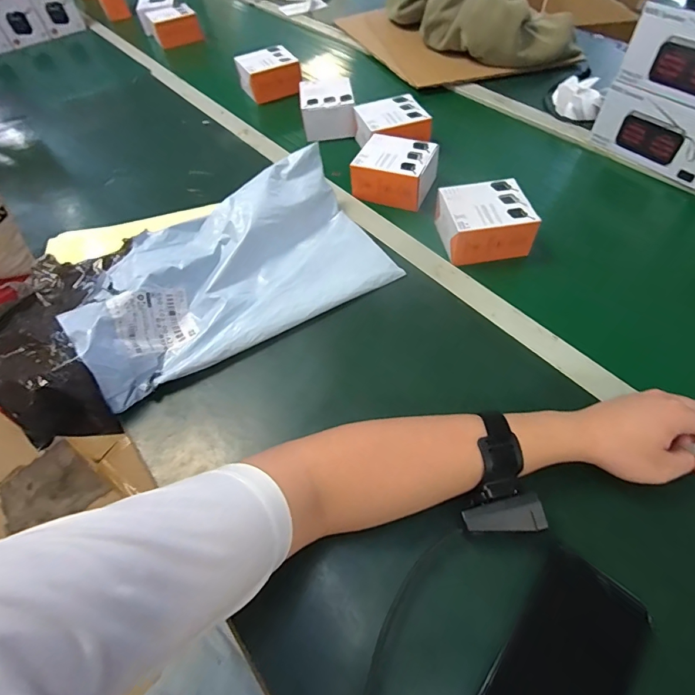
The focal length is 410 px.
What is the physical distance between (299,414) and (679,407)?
13.77 inches

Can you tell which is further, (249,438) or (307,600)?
(249,438)

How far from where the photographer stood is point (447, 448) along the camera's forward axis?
347mm

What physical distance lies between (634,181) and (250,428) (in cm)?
71.7

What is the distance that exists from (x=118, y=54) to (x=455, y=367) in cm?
114.7

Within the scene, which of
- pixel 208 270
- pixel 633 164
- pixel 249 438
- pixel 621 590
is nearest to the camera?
pixel 621 590

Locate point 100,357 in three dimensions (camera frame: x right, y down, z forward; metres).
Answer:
(-0.247, 0.009, 0.432)

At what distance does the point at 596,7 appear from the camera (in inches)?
50.23

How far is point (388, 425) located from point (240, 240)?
31.9 cm

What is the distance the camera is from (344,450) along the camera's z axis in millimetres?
346

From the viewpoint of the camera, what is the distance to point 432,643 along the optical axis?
0.329m

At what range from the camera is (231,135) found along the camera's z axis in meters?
0.792

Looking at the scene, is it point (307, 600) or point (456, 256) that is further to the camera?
point (456, 256)

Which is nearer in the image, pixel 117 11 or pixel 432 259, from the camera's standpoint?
pixel 432 259

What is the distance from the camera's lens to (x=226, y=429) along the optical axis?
0.445m

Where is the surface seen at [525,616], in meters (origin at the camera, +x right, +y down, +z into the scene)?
(0.142, 0.213, 0.332)

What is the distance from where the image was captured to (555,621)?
12.92 inches

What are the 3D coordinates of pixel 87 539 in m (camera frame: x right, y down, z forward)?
(-0.135, 0.100, 0.230)

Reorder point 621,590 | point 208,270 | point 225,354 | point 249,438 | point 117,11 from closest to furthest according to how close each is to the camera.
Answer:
point 621,590 → point 249,438 → point 225,354 → point 208,270 → point 117,11

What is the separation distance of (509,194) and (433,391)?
29.8cm

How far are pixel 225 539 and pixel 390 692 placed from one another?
18.0 cm

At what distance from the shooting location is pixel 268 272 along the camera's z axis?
0.554 m

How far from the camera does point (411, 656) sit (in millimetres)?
327
